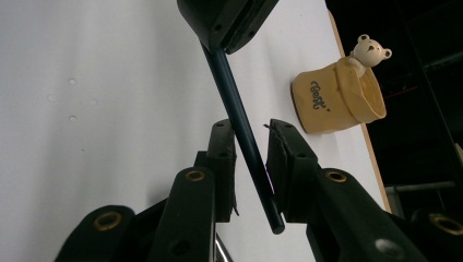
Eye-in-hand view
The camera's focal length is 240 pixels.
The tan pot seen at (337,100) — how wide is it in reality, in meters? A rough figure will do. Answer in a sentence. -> For the tan pot seen at (337,100), the width is 0.07 meters.
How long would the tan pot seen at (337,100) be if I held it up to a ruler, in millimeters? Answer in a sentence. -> The overall length of the tan pot seen at (337,100) works out to 101 millimeters.
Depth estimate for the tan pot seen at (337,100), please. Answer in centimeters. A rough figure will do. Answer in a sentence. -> The depth of the tan pot seen at (337,100) is 25 centimeters.
